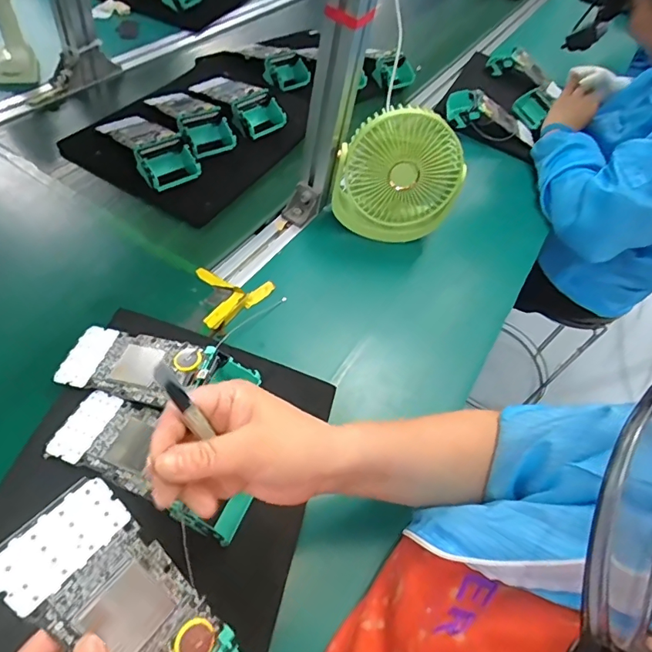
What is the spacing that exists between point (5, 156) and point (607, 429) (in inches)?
29.16

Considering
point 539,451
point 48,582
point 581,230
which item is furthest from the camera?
point 581,230

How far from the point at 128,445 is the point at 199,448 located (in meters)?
0.158

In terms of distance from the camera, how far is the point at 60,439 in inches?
15.77

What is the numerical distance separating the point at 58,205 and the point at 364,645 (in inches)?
23.89

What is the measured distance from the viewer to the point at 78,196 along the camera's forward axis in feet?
1.995

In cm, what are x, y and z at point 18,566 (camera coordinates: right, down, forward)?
(-15.7, 12.3, 23.9)

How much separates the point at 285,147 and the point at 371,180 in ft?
0.706

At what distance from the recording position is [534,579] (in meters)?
0.244

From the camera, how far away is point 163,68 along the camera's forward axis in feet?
3.590

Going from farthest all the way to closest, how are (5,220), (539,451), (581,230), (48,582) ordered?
(581,230) > (5,220) > (539,451) > (48,582)

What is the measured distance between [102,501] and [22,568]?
46 mm

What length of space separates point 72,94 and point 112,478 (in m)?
0.660

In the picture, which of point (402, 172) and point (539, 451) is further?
point (402, 172)

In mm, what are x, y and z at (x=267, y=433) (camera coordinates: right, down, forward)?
(-36, 67, 294)

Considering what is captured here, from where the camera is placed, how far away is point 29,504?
368 millimetres

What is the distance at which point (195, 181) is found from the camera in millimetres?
652

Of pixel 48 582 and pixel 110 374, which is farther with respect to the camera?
pixel 110 374

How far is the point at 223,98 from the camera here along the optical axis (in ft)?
2.442

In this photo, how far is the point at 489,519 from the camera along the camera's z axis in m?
0.318

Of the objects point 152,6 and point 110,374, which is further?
point 152,6

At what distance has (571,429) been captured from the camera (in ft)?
1.077

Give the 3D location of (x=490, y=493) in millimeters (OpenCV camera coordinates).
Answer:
(135, 138, 385)
